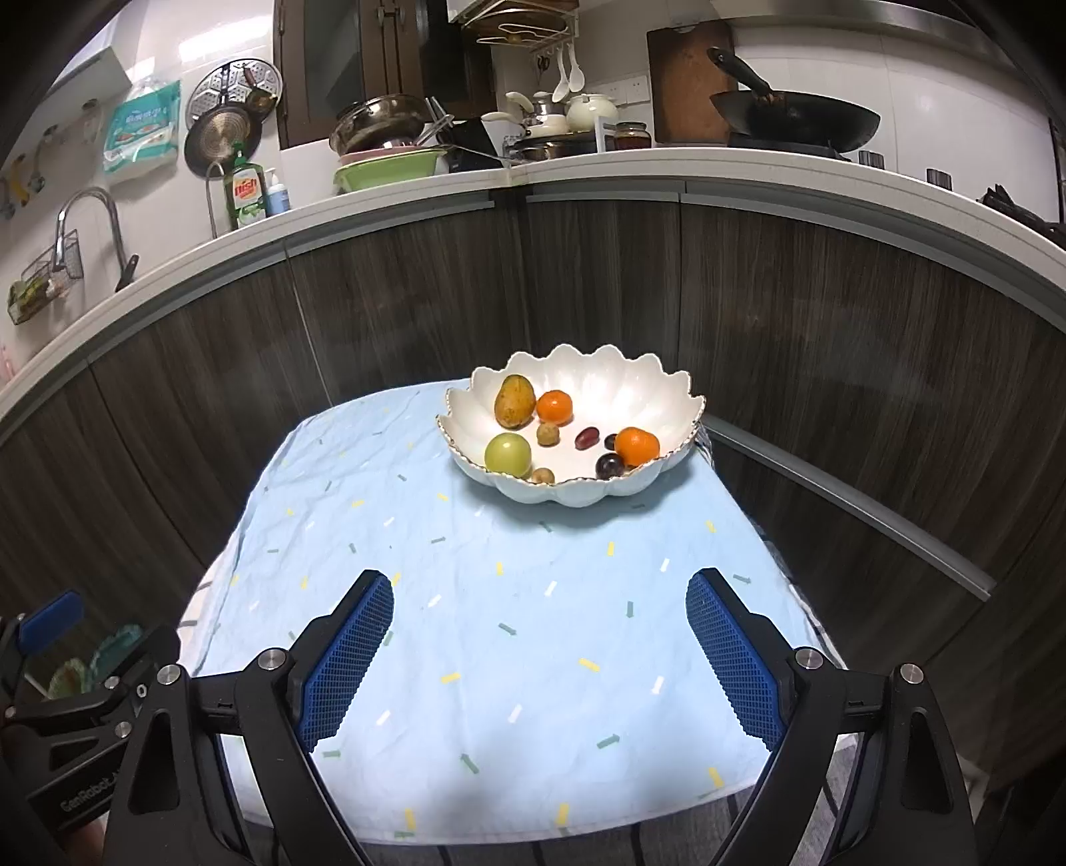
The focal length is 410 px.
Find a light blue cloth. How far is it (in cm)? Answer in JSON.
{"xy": [520, 599], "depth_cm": 31.3}
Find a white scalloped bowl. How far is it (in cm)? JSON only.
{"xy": [616, 392], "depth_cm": 51.7}
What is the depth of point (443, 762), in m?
0.20
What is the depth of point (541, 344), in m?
0.85
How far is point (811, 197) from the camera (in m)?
0.30
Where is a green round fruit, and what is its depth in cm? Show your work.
Location: (508, 455)
Edges: (486, 448), (531, 459)
Apparent size = √((531 − 486)² + (459 − 448)²) = 46 px
Actual size ≈ 4.6 cm
Depth = focal length × actual size ÷ apparent size = 410 × 4.6 ÷ 46 = 41.0 cm
